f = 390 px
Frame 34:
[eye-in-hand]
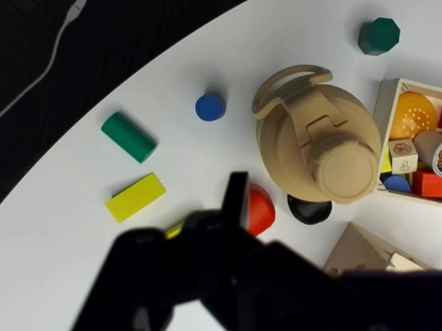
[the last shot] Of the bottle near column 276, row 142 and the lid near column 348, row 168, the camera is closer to the lid.
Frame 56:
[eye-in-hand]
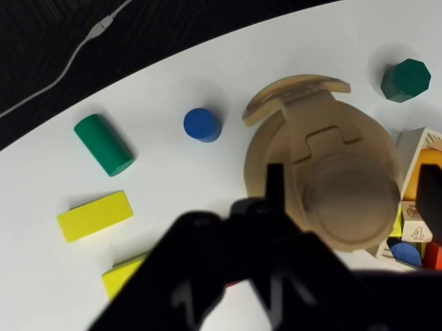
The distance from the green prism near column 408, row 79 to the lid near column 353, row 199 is 267 millimetres.
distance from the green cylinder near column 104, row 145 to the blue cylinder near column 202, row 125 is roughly 110 millimetres
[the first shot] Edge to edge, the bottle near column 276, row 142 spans 84 millimetres.
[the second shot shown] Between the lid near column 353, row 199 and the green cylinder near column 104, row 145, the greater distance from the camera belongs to the green cylinder.
